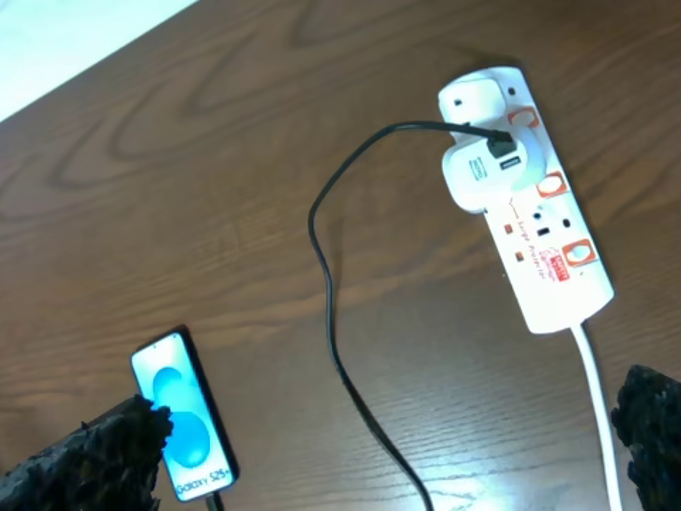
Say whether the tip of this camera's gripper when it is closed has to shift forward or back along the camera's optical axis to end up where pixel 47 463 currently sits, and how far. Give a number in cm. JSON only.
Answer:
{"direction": "back", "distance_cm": 2.3}

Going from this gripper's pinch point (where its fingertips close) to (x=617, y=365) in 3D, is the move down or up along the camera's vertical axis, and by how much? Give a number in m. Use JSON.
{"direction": "down", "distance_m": 0.048}

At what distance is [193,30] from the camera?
491 millimetres

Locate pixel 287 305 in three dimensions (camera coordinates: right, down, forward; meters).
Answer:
(-0.049, 0.047, 0.438)

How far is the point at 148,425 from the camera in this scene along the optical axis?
0.317ft

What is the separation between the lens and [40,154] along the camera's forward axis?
57.0cm

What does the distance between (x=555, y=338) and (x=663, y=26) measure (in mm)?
251

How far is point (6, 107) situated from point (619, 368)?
2.328ft

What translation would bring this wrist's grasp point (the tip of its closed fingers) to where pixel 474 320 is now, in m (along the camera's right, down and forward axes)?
(0.105, 0.019, 0.278)

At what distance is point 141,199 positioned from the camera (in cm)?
50.9

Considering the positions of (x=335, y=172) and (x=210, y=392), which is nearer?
(x=335, y=172)

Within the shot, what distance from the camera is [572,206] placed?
1.076ft

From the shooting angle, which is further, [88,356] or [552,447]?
[88,356]

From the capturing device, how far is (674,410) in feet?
0.236

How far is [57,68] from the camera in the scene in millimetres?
536

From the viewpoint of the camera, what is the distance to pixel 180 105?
49.4 centimetres

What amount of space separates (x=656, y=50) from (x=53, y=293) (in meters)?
0.645

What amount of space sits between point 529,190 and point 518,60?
117 millimetres

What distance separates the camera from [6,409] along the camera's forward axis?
57.5 centimetres

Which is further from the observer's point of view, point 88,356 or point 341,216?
point 88,356

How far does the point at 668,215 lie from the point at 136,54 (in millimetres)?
541

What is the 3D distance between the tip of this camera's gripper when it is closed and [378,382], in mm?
318

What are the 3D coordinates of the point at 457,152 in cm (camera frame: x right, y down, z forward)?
(8.4, -7.4, 32.4)

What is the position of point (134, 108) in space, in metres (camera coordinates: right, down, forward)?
(-0.226, -0.161, 0.518)

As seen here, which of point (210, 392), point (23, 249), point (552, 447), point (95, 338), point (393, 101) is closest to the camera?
point (552, 447)

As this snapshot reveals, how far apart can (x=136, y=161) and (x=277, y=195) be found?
0.180m

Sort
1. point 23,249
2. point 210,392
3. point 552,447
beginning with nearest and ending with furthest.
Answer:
1. point 552,447
2. point 210,392
3. point 23,249
